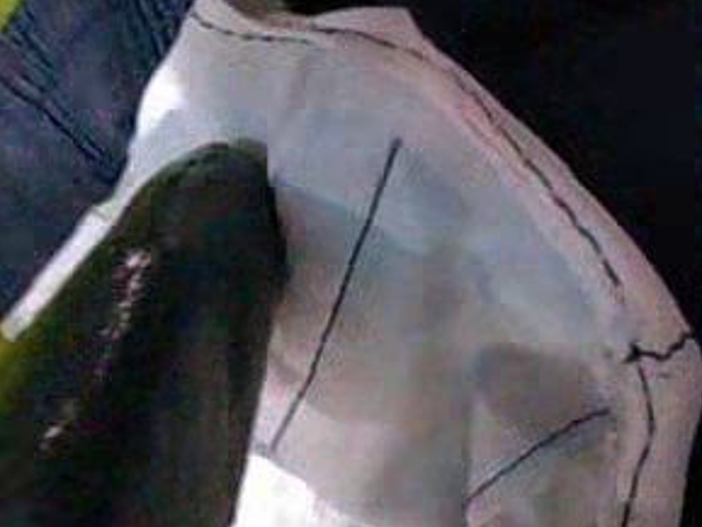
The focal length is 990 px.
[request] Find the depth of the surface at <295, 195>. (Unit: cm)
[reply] ~10 cm
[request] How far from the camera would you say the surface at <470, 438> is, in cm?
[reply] ~10 cm
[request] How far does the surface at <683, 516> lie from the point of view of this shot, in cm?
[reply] ~8 cm
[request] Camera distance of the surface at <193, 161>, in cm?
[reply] ~9 cm
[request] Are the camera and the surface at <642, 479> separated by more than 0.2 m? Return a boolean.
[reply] false
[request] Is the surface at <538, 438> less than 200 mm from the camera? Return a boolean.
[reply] true
